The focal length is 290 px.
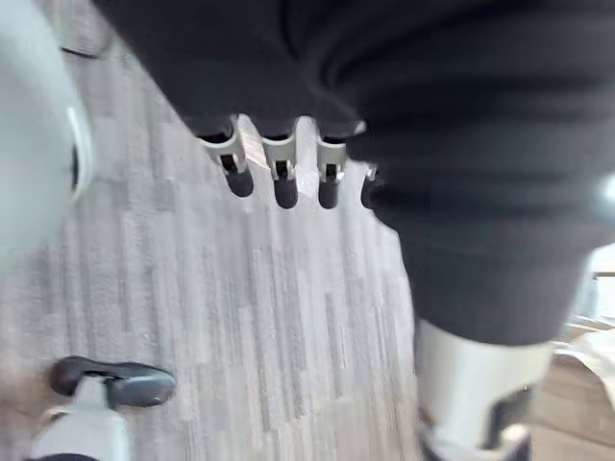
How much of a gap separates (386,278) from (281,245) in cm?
43.3

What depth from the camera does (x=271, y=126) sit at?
0.116 m

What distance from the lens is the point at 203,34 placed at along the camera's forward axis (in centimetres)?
6.0

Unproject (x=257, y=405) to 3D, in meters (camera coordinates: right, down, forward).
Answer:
(-0.146, 0.406, 0.719)

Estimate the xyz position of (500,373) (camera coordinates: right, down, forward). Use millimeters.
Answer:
(40, 28, 63)

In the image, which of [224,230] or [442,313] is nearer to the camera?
[442,313]

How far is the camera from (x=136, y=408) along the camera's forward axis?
0.572 metres

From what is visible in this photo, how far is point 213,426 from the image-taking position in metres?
0.653

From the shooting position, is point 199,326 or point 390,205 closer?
point 390,205

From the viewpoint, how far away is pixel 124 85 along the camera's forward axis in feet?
1.946

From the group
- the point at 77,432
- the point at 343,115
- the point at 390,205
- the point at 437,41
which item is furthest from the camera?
the point at 77,432

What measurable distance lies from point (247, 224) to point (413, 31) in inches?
28.04

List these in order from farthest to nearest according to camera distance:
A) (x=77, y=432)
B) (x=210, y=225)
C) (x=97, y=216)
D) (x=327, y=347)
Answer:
(x=327, y=347)
(x=210, y=225)
(x=97, y=216)
(x=77, y=432)

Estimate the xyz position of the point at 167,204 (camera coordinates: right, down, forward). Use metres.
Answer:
(-0.322, -0.082, 0.626)

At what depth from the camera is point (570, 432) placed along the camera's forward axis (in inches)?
31.46

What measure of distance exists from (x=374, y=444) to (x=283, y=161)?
1.075 m

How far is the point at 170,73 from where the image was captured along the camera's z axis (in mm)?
73

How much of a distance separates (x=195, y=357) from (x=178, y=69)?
26.85 inches

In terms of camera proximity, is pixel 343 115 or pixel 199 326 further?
pixel 199 326

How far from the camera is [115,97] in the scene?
22.99 inches

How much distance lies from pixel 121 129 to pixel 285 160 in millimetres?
608

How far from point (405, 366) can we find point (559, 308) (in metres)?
1.119

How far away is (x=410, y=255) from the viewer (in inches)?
2.70
